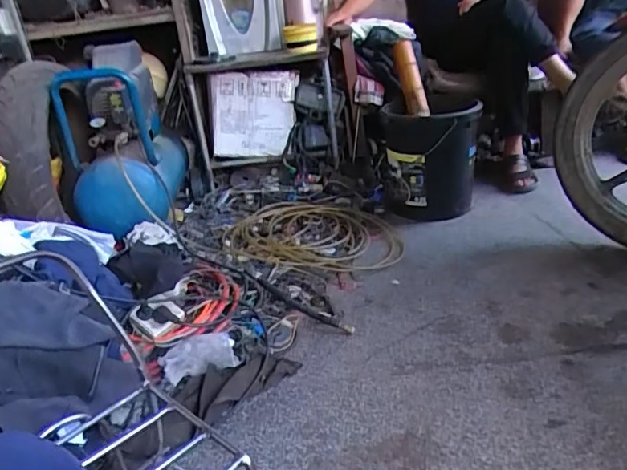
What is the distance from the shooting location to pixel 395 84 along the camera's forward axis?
5.841ft

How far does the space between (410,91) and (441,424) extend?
1169 mm

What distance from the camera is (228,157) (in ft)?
6.002

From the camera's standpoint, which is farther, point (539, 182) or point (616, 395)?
point (539, 182)

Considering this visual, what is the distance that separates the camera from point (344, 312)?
1201mm

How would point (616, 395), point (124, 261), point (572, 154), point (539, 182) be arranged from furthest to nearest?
1. point (539, 182)
2. point (572, 154)
3. point (124, 261)
4. point (616, 395)

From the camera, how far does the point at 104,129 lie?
4.757 ft

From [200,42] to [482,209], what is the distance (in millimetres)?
1173

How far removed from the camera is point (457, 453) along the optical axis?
827 mm

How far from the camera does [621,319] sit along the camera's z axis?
3.524ft

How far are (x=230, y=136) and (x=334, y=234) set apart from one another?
54.1 cm

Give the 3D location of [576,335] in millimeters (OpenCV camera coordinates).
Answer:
(533, 205, 1050)

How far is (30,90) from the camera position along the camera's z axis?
1.298m

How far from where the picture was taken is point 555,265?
1.296 m

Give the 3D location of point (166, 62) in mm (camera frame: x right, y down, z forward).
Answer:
(-516, -608, 1817)

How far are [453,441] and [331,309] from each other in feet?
1.397

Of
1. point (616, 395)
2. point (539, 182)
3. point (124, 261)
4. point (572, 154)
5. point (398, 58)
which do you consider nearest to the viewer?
point (616, 395)

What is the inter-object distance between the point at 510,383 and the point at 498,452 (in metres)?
0.165

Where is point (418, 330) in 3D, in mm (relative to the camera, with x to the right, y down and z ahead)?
(229, 209, 1124)

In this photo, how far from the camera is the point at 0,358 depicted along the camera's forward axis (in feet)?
2.649

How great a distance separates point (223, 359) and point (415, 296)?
48.4 cm

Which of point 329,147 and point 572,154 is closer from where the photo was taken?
point 572,154

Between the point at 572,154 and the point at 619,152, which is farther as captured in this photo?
the point at 619,152
